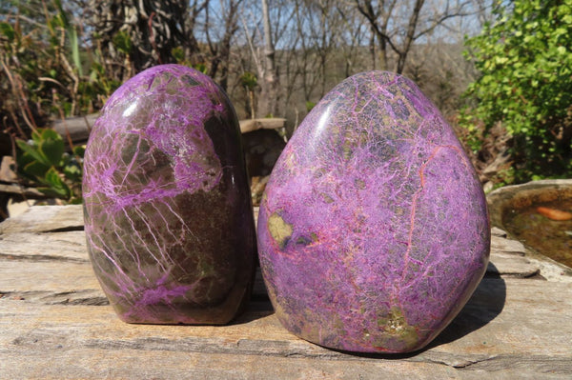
From the camera's point of view, is the green leaf near (74, 49) more than 2000mm away? Reply YES or NO.
NO
Give me the range from the camera to the point at (375, 214). Answer in mm.
412
What is the distance between the camera and the point at (331, 107)? Answer in mm.
435
What's the distance to the point at (446, 296) from the camera position? Answer in mm.
422
what is distance between the green leaf near (74, 49) and the point at (375, 214)
Answer in mm.
1038
At what distance from the camera does the point at (190, 177) appear? Answer in mm.
438
